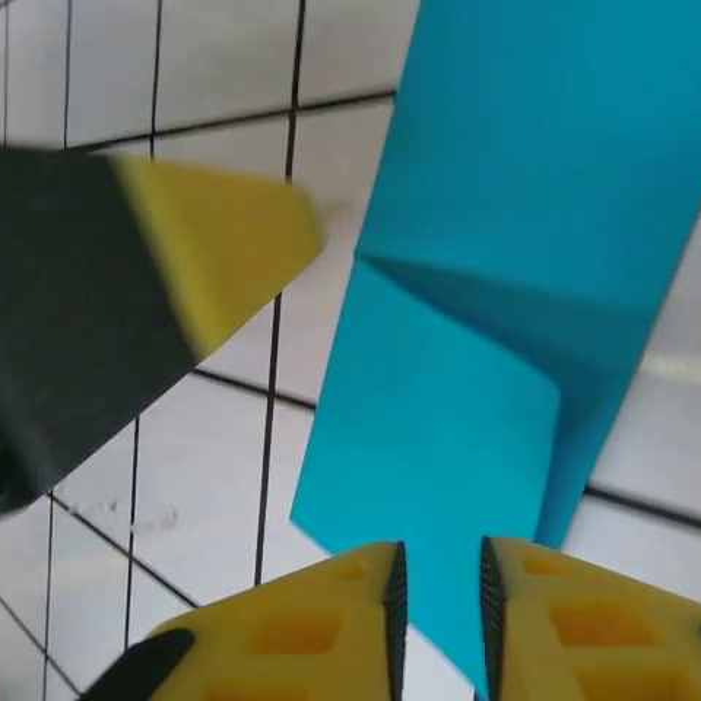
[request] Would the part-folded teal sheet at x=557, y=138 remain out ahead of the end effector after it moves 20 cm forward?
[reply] No
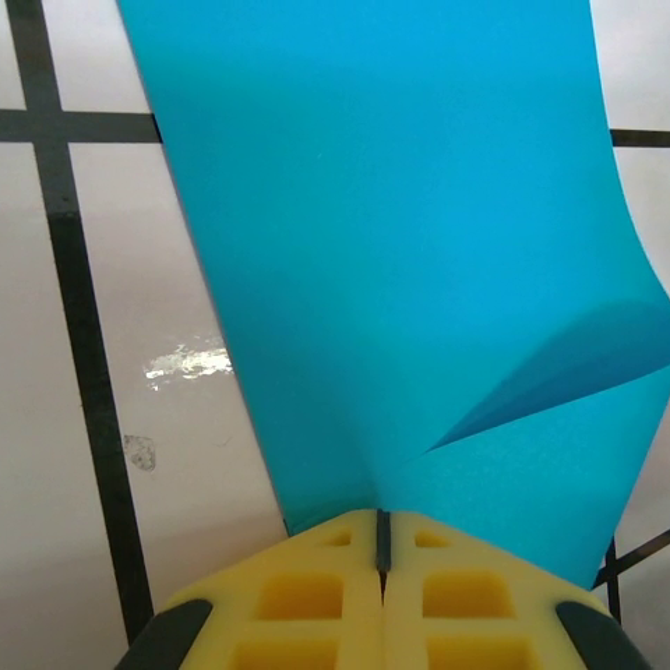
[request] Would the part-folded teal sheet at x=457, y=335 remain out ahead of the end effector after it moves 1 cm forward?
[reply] Yes
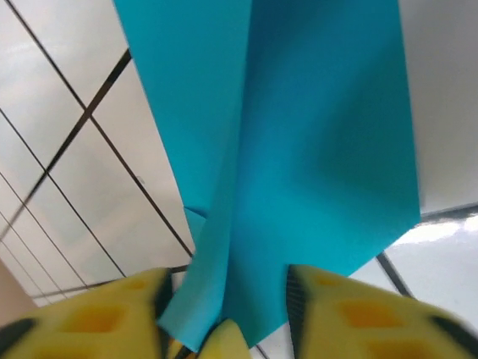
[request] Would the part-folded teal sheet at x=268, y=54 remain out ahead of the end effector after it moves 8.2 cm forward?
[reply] No
